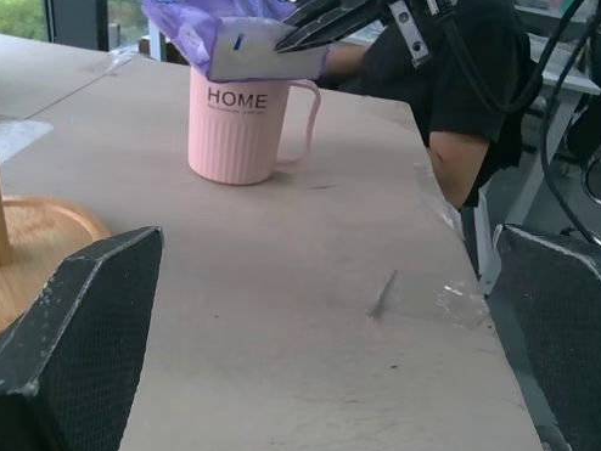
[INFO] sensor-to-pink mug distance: 37.0 cm
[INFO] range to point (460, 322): 28.8 cm
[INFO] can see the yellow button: no
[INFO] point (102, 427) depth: 6.9 cm
